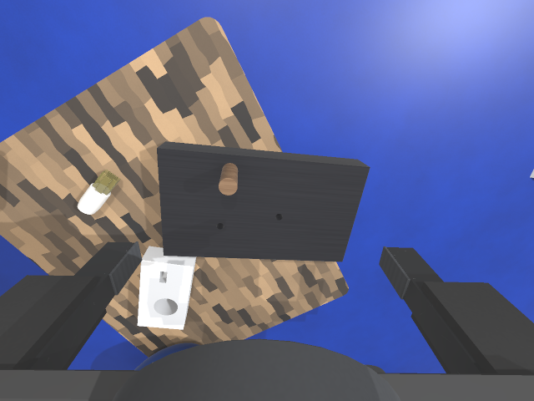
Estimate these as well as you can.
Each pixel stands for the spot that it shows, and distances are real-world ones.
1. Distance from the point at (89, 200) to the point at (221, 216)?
About 0.099 m.
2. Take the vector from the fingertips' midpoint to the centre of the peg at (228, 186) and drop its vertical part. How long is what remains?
About 0.018 m.
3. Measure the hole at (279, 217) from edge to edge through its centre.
About 0.006 m.
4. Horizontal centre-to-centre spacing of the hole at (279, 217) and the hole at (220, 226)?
About 0.047 m.
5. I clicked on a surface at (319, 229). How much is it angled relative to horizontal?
About 0°.
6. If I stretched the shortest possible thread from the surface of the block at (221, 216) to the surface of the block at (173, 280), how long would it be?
About 0.009 m.
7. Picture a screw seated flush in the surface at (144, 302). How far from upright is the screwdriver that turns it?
About 0°.
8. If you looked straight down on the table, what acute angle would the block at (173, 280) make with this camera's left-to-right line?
About 76°.
